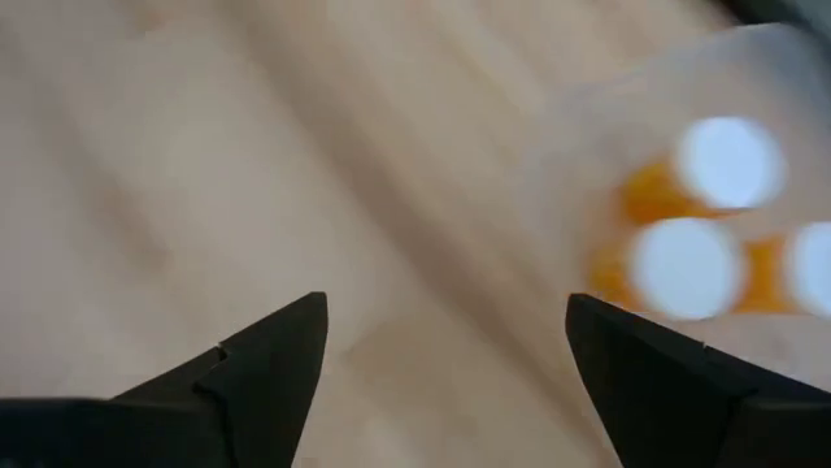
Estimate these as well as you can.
(1) Would you need to slide right to line up with the round white cap at 809,242?
[a] Yes [b] No
Solution: [a] Yes
(2) what's the forward distance to the round white cap at 809,242 from the fingertips along the approach axis
[a] 2.1 inches [b] 3.2 inches
Solution: [b] 3.2 inches
